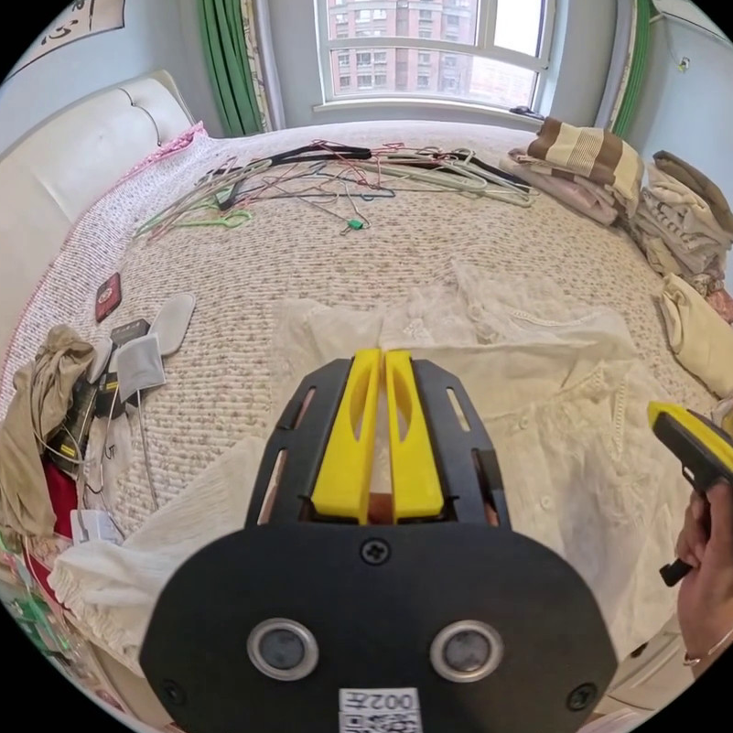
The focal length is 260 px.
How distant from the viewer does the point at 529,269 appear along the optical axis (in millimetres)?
352

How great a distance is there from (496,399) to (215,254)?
525 mm

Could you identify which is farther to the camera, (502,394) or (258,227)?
(258,227)

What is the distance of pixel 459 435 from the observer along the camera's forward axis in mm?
78

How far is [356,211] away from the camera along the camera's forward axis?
0.45 m

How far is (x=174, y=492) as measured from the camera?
227 mm

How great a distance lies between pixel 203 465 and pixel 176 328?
21.9cm

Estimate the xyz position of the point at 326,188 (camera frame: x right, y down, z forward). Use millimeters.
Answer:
(-100, -408, 508)

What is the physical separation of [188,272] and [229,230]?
0.13m

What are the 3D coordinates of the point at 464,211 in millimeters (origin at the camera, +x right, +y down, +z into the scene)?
(195, -311, 440)

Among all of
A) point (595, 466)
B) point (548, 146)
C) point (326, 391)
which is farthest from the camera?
point (548, 146)

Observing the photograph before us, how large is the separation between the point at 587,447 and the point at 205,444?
0.42 m

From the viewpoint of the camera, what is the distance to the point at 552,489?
19.8 centimetres

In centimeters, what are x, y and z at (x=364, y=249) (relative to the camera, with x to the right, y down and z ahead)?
(-0.5, -19.0, 39.4)

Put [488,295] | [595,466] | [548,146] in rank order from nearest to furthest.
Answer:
1. [595,466]
2. [488,295]
3. [548,146]

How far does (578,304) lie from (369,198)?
453mm

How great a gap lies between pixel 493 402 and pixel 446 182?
519mm

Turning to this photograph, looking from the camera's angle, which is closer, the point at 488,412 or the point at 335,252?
the point at 488,412

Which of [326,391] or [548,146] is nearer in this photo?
[326,391]

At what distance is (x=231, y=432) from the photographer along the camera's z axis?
0.854 feet

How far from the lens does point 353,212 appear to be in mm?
452

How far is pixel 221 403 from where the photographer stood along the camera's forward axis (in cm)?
27.7

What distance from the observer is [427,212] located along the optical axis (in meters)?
0.44
